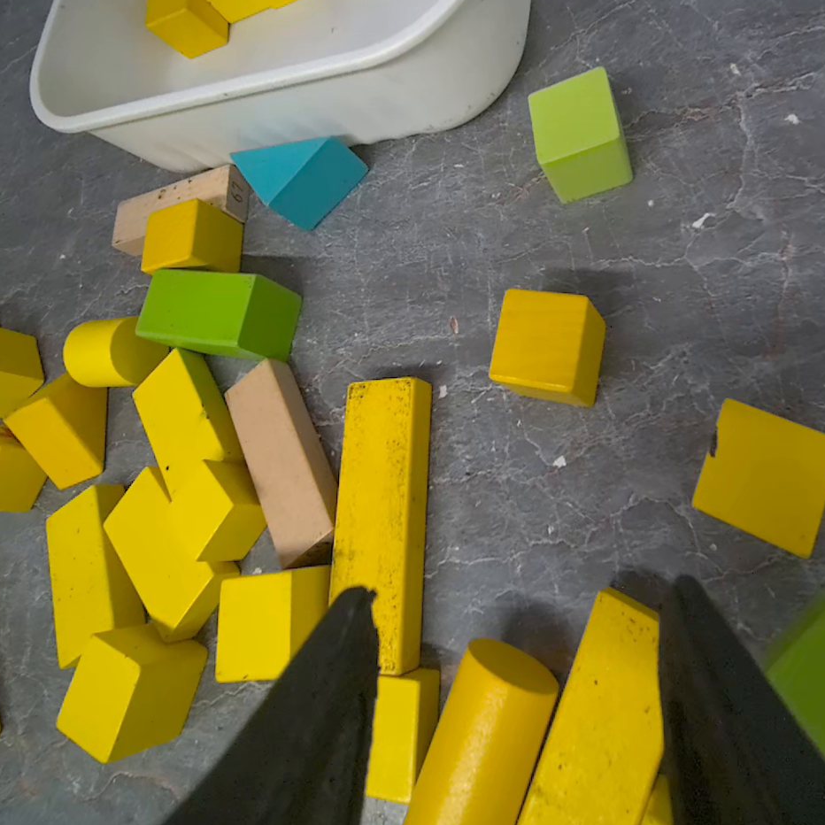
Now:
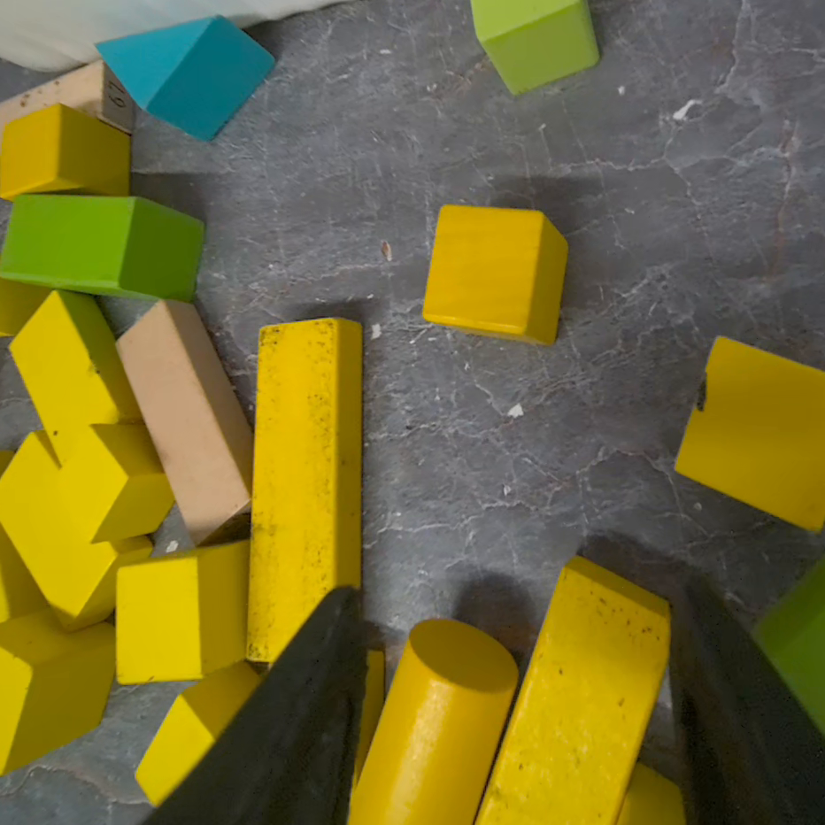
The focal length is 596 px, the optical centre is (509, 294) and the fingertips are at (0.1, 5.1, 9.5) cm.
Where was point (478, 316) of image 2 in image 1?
[535, 378]
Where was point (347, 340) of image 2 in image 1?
[421, 397]
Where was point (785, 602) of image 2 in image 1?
[788, 631]
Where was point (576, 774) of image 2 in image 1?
[608, 774]
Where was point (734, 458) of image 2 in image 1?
[737, 496]
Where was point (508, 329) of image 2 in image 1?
[559, 389]
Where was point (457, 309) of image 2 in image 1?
[518, 371]
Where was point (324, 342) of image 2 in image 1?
[402, 397]
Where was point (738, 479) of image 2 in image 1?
[740, 513]
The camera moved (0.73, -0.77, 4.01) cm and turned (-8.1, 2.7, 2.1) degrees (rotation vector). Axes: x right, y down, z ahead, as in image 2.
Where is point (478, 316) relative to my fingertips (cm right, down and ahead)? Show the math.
Match in image 1: (535, 378)
Lens distortion: small
Without the rotation = (535, 378) rotated by (8.1, -2.7, -2.1) degrees = (508, 293)
Disparity in x = 508 - 478 = 30 px
Pixels from centre = 508 - 509 = -1 px
Depth = (focal length * move right - pixels from centre * move ahead) / disparity = (596 * 0.73 - (-1) * 4.01) / 30 = (435.08 - (-4.01)) / 30 = 439.09 / 30 = 14.6 cm
Right of the camera = (x - centre x) * depth / focal length = (478 - 509) * 14.6 / 596 = -0.8 cm
Down from the camera = (y - centre y) * depth / focal length = (316 - 294) * 14.6 / 596 = 0.5 cm
Offset = (right, down, depth) - fingertips = (-0.8, 0.5, 14.6) - (0.1, 5.1, 9.5) = (-0.9, -4.6, 5.1) cm
Would closing now pinch that exact spot? no
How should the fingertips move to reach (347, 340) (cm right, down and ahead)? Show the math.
Match in image 1: (421, 397)
Lens distortion: small
Without the rotation = (421, 397) rotated by (8.1, -2.7, -2.1) degrees = (396, 316)
Disparity in x = 396 - 347 = 49 px
Pixels from centre = 396 - 509 = -113 px
Depth = (focal length * move right - pixels from centre * move ahead) / disparity = (596 * 0.73 - (-113) * 4.01) / 49 = (435.08 - (-453.13)) / 49 = 888.21 / 49 = 18.1 cm
Right of the camera = (x - centre x) * depth / focal length = (347 - 509) * 18.1 / 596 = -4.9 cm
Down from the camera = (y - centre y) * depth / focal length = (340 - 294) * 18.1 / 596 = 1.4 cm
Offset = (right, down, depth) - fingertips = (-4.9, 1.4, 18.1) - (0.1, 5.1, 9.5) = (-5.0, -3.7, 8.6) cm
Would closing now pinch that exact spot? no
